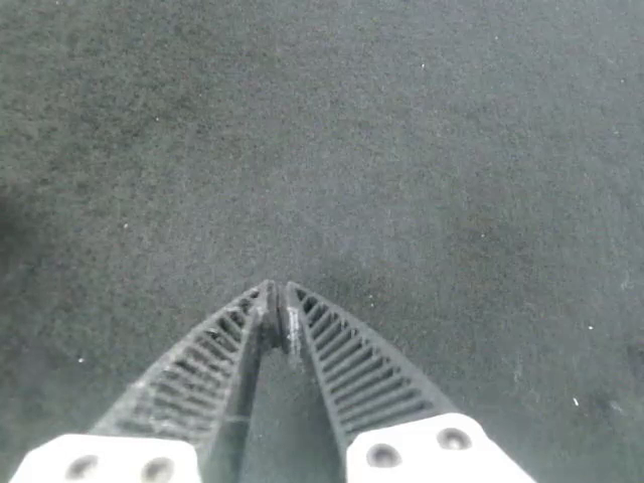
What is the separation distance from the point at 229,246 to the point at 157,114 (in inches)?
2.39

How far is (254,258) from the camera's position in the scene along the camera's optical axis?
16.7 cm

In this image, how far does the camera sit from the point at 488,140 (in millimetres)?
208

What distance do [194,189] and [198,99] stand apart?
0.131 ft

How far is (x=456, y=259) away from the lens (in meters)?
0.185

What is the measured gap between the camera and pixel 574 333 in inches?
7.26

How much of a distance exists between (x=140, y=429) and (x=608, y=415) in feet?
0.565

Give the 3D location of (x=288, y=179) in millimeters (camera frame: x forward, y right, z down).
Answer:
(180, -18, -25)

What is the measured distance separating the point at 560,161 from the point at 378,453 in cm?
18.1

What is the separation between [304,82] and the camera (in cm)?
19.7

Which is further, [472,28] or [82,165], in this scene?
[472,28]

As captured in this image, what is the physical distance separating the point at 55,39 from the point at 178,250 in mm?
101

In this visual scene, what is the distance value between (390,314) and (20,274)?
12.7 centimetres

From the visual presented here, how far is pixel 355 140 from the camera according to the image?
7.60 inches

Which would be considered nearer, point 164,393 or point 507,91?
point 164,393

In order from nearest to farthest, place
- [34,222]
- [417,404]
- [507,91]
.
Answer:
[417,404]
[34,222]
[507,91]

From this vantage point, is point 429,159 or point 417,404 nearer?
point 417,404

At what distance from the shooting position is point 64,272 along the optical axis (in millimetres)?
152

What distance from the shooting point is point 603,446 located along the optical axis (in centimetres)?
17.1

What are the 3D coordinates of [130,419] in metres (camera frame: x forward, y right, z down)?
(0.085, -0.038, 0.033)

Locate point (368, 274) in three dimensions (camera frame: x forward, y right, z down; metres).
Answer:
(0.174, 0.014, 0.012)

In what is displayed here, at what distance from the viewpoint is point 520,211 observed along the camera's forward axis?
0.199m

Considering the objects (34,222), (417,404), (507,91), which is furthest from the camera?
(507,91)
